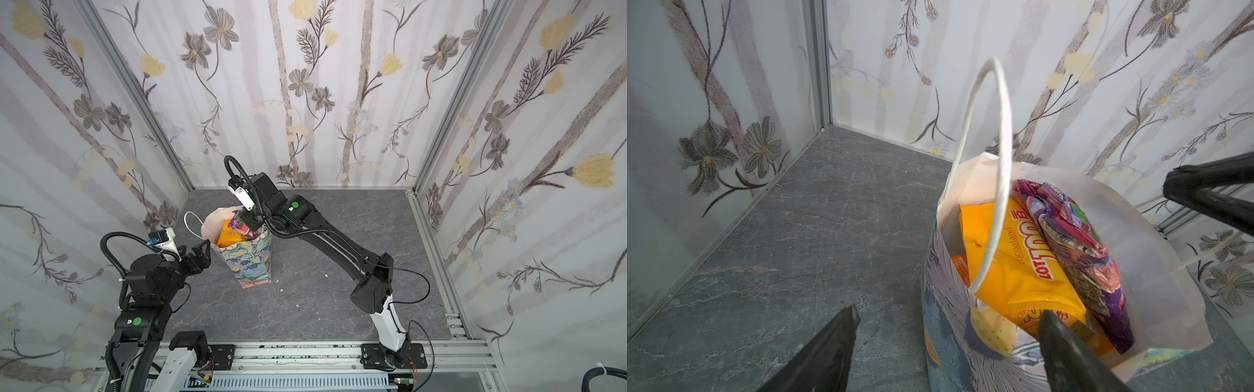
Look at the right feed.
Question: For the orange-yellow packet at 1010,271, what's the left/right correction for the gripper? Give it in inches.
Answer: 2.0 in right

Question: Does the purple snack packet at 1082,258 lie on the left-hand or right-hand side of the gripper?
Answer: Right

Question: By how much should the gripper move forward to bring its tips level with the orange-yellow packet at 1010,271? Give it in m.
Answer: 0.066 m

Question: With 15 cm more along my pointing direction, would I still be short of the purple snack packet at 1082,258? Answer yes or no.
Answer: No

